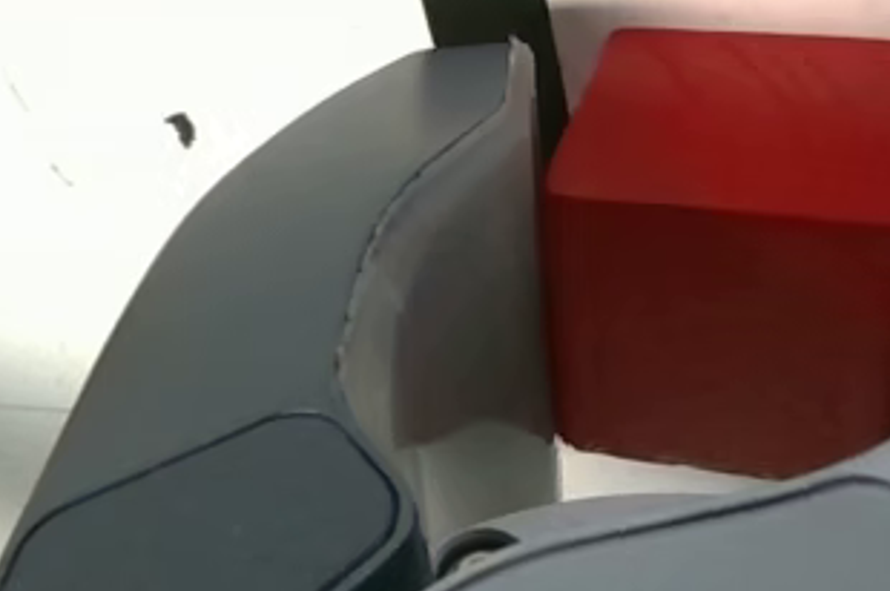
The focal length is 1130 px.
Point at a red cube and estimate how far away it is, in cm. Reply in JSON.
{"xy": [736, 179], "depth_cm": 12.1}
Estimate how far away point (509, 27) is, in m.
0.157
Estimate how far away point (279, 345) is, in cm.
8.1
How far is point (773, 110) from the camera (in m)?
0.130
